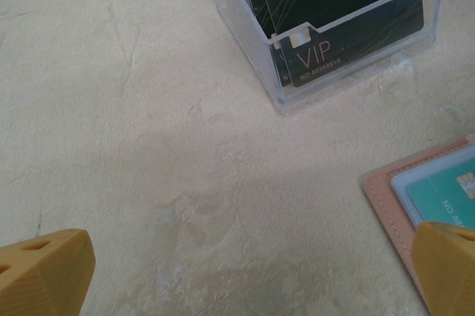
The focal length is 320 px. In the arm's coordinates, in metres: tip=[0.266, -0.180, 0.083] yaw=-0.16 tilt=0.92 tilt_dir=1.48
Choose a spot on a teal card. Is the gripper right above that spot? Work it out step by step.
Teal card: at (465, 194)
Where the gripper would land: (262, 257)
Gap right in the image ≈ 0.096 m
Gap up in the image ≈ 0.026 m
Image right, in the arm's axes = (cos(yaw), sin(yaw)) = (cos(-0.16), sin(-0.16)) = (0.987, -0.159)
Image up, in the arm's axes = (-sin(yaw), cos(yaw)) = (0.159, 0.987)
Move = gap right × image right + gap up × image up = 0.096 × (0.987, -0.159) + 0.026 × (0.159, 0.987) = (0.099, 0.010) m
New position = tip + move = (0.266, -0.180) + (0.099, 0.010) = (0.365, -0.170) m
Length of the move = √(0.099² + 0.010²) = 0.100 m
Lined up (within 0.02 m)? 0.100 ≥ 0.02, so no
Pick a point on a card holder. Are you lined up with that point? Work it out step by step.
Card holder: at (391, 190)
Where the gripper would land: (262, 257)
Gap right in the image ≈ 0.065 m
Gap up in the image ≈ 0.030 m
Image right, in the arm's axes = (cos(yaw), sin(yaw)) = (cos(-0.16), sin(-0.16)) = (0.987, -0.159)
Image up, in the arm's axes = (-sin(yaw), cos(yaw)) = (0.159, 0.987)
Move = gap right × image right + gap up × image up = 0.065 × (0.987, -0.159) + 0.030 × (0.159, 0.987) = (0.069, 0.019) m
New position = tip + move = (0.266, -0.180) + (0.069, 0.019) = (0.335, -0.161) m
Length of the move = √(0.069² + 0.019²) = 0.072 m
Lined up (within 0.02 m)? 0.072 ≥ 0.02, so no
